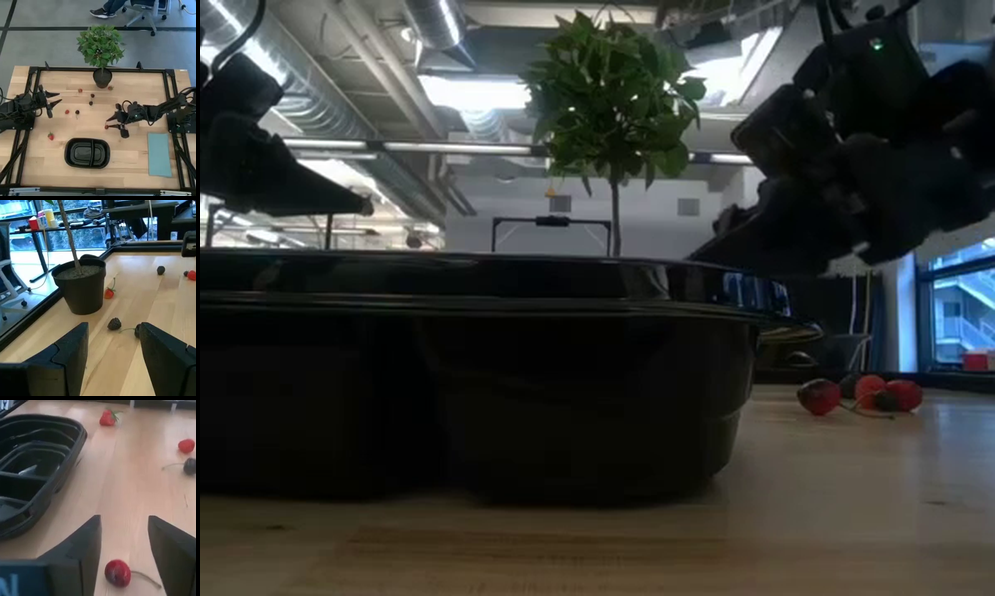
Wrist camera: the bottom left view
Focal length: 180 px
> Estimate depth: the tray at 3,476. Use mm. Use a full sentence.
In this image, the depth of the tray at 3,476 is roughly 214 millimetres.
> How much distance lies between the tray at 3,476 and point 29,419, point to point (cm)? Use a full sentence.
Measured in 3D, the distance from the tray at 3,476 to point 29,419 is 13.5 centimetres.
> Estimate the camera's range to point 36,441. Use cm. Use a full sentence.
Point 36,441 lies at roughly 31.1 centimetres from the camera.
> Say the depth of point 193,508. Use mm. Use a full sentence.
The distance between the lens and point 193,508 is 223 millimetres.
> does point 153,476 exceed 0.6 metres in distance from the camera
no
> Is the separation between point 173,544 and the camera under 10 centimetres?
yes
